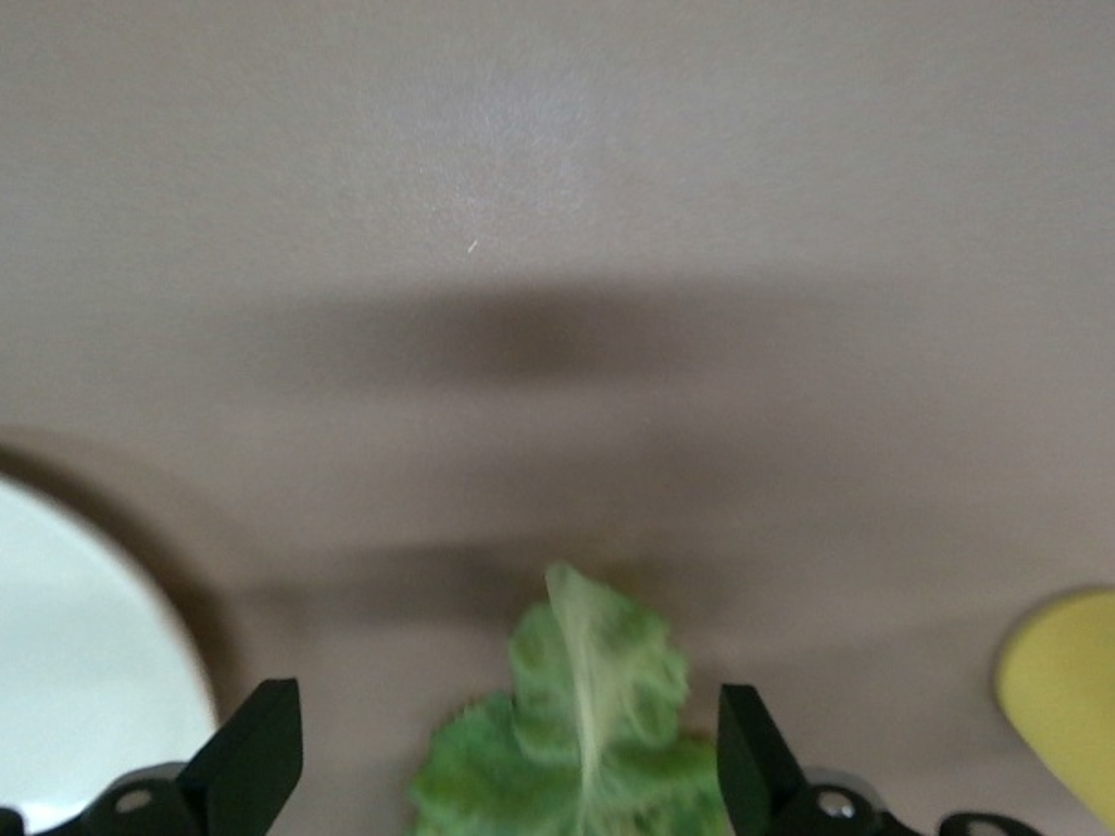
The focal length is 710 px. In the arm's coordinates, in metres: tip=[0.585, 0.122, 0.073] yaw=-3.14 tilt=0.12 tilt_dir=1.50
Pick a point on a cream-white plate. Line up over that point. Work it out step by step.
Cream-white plate: at (88, 673)
Going straight down, the gripper lands at: (531, 565)
Gap right in the image ≈ -0.155 m
Gap up in the image ≈ -0.038 m
Image right, in the arm's axes = (cos(yaw), sin(yaw)) = (cos(-3.14), sin(-3.14)) = (-1.000, -0.002)
Image up, in the arm's axes = (-sin(yaw), cos(yaw)) = (0.002, -1.000)
Move = gap right × image right + gap up × image up = -0.155 × (-1.000, -0.002) + (-0.038) × (0.002, -1.000) = (0.155, 0.038) m
New position = tip + move = (0.585, 0.122) + (0.155, 0.038) = (0.740, 0.160) m
Distance to move = √(0.155² + 0.038²) = 0.160 m
Lined up already (within 0.02 m)? 0.160 ≥ 0.02, so no
